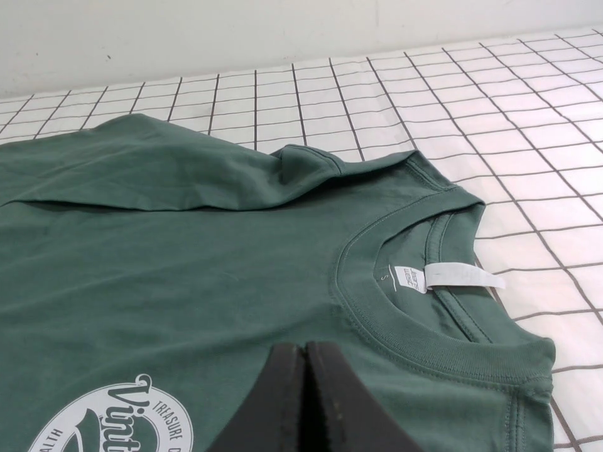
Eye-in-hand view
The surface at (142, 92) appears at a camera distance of 0.71 metres.
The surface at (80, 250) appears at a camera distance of 0.43 metres.
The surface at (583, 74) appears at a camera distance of 0.64 metres.
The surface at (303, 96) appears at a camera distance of 0.66 metres.
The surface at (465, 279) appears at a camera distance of 0.36 metres.
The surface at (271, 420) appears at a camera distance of 0.08 metres.
